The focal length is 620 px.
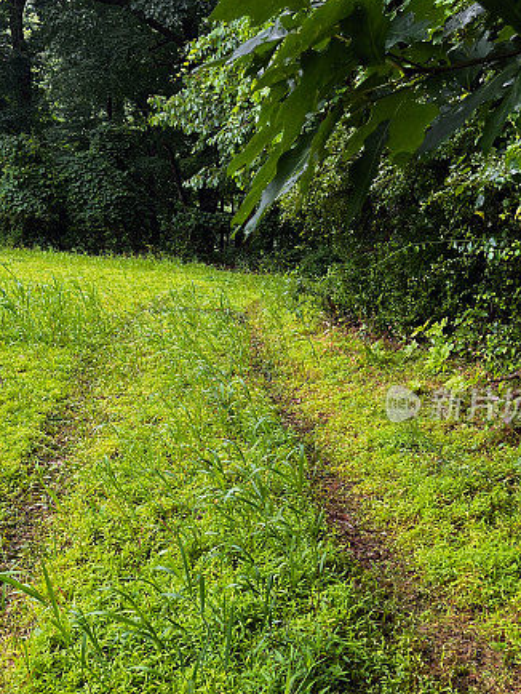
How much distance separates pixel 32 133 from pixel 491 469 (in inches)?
621

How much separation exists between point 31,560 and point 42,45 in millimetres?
16850

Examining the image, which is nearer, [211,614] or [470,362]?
[211,614]

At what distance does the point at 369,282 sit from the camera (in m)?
6.64

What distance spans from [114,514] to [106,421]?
4.06 ft

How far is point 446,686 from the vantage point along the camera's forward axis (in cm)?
217

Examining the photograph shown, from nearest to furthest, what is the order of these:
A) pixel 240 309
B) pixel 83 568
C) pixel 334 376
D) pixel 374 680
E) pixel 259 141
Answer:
pixel 259 141, pixel 374 680, pixel 83 568, pixel 334 376, pixel 240 309

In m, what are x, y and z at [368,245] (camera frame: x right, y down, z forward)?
(1.12, -1.06, 6.96)

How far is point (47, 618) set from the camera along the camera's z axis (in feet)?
7.33

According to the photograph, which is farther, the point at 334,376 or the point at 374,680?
the point at 334,376

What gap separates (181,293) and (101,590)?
6090mm

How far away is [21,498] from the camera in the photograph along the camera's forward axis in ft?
10.5

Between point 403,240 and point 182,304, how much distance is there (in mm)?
2685

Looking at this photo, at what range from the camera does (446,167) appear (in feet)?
19.2

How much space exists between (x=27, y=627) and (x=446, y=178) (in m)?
4.66

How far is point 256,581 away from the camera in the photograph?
2.46m

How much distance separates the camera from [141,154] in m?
16.3

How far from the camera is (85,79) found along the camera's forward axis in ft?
49.6

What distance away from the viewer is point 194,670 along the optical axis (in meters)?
2.04

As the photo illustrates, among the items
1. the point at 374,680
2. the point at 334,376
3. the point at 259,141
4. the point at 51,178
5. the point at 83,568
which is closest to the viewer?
the point at 259,141

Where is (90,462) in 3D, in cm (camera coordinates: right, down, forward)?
(-103, 71, 358)

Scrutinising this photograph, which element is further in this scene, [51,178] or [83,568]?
[51,178]

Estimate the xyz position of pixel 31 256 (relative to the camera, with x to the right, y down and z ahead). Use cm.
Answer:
(-445, -172, 1162)
